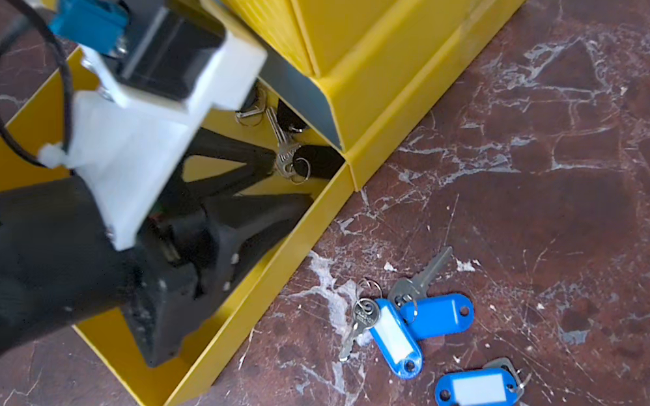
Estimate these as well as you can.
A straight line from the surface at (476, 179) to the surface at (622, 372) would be one hundred forty-two millimetres long.
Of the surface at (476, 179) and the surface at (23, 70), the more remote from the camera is the surface at (23, 70).
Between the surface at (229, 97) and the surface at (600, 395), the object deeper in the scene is the surface at (600, 395).
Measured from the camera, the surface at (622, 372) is two hundred fifty-five millimetres away.
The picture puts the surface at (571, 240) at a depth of two hundred seventy-six millimetres.
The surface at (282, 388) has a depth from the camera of two hundred eighty-seven millimetres.
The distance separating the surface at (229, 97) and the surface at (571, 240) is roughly two hundred thirty-four millimetres.
